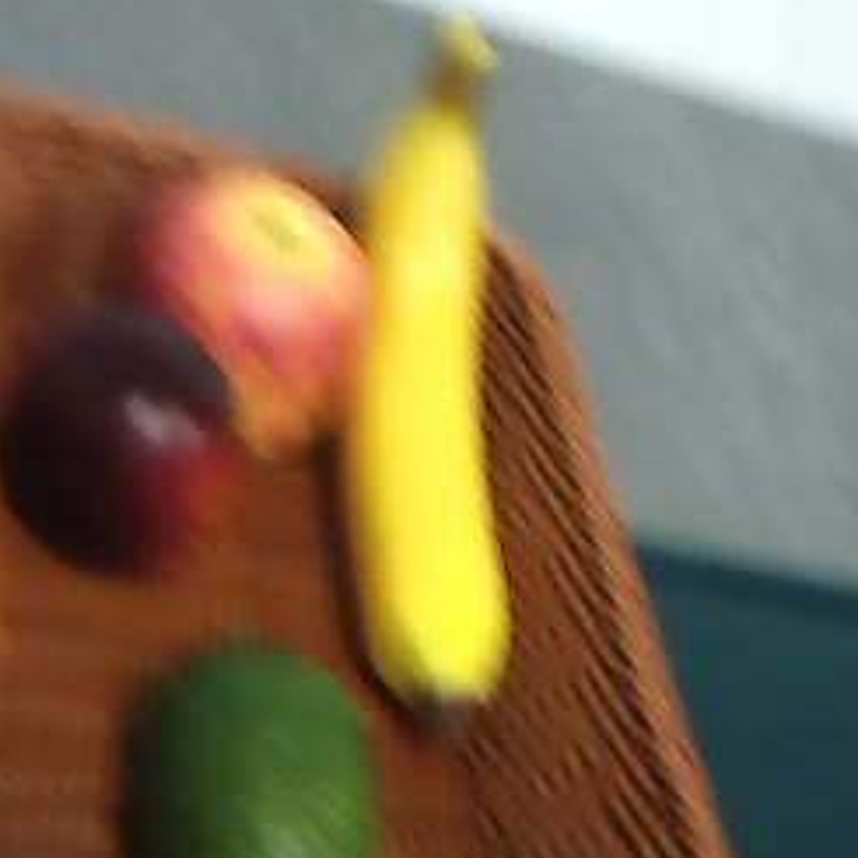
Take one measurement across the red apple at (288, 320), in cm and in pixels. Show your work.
Actual size ≈ 7.2 cm
Opposite edges: (190, 183), (343, 396)
Apparent size = √((343 - 190)² + (396 - 183)²) = 262 px
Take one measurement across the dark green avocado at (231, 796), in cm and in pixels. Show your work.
Actual size ≈ 5.6 cm
Opposite edges: (124, 796), (376, 796)
Apparent size = 376 - 124 = 252 px
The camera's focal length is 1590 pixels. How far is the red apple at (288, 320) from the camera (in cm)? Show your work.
Depth = focal length · actual size / apparent size = 1590 · 7.2 / 262 = 43.7 cm
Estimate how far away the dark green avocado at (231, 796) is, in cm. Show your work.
Depth = focal length · actual size / apparent size = 1590 · 5.6 / 252 = 35.3 cm
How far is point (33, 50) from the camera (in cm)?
58.1
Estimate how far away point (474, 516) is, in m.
0.432
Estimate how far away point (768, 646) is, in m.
0.528
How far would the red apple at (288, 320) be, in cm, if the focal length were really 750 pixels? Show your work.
Depth = focal length · actual size / apparent size = 750 · 7.2 / 262 = 20.6 cm
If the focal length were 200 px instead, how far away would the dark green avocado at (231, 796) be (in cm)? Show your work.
Depth = focal length · actual size / apparent size = 200 · 5.6 / 252 = 4.4 cm
